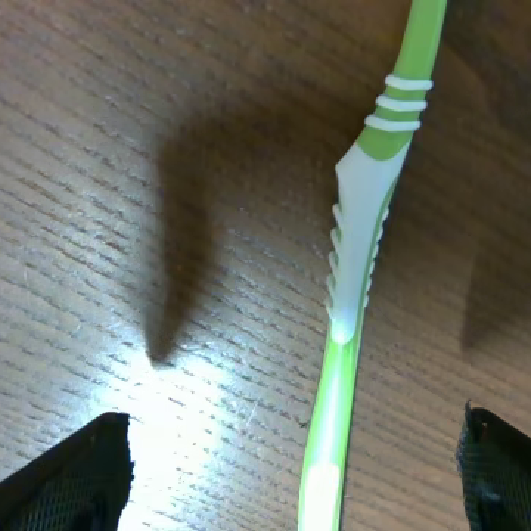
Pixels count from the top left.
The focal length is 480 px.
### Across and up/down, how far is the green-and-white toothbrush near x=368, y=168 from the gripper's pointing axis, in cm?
1.6 centimeters to the right, 5.0 centimeters up.

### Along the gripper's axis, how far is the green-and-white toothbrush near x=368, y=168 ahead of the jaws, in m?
Approx. 0.016 meters.

